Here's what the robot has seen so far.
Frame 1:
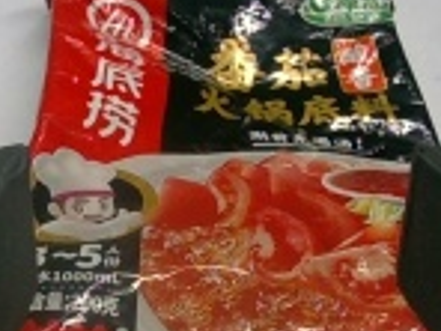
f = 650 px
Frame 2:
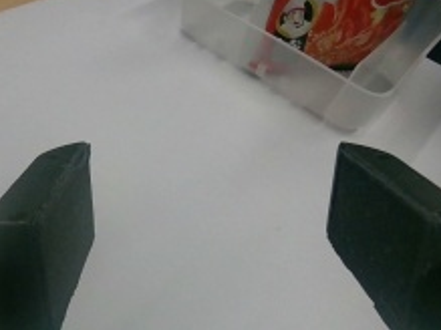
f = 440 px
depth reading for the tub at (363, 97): 15 inches.
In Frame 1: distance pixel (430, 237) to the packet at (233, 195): 4 inches.
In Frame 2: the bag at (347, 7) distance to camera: 16 inches.
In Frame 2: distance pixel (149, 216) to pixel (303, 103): 8 inches.
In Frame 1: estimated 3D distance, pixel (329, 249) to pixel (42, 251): 3 inches.
